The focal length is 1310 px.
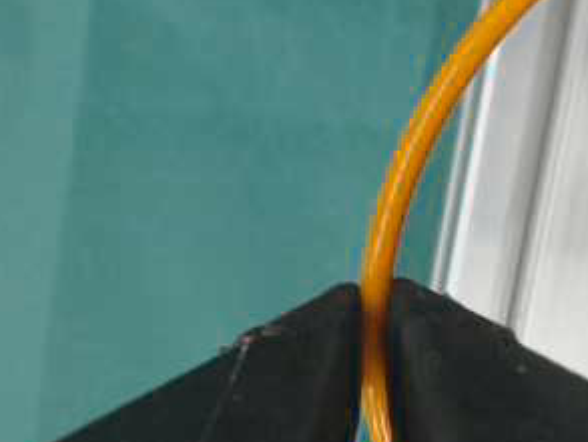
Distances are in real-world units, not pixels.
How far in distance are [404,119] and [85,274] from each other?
0.278 feet

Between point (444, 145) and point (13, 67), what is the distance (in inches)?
4.01

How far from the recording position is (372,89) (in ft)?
1.008

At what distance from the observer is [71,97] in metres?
0.307

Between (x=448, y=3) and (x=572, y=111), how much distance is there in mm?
43

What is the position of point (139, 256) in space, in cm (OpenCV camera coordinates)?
(-3.7, 0.8, 31.5)

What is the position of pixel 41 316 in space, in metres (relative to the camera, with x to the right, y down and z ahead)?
(-0.061, 0.023, 0.318)

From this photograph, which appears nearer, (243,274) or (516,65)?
(516,65)

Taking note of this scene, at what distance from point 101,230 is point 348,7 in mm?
79

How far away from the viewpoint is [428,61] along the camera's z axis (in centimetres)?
30.6

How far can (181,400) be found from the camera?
0.101m

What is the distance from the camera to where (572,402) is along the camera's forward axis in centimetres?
10.0

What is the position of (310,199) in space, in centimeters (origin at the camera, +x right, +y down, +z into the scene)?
(0.4, -0.5, 31.3)

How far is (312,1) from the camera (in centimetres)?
30.3

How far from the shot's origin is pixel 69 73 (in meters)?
0.305

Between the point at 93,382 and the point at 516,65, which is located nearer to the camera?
the point at 516,65

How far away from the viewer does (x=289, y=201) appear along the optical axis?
12.31 inches

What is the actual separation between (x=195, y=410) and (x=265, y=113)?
213mm

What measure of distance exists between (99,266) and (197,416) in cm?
22.2

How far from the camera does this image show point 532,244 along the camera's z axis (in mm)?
287
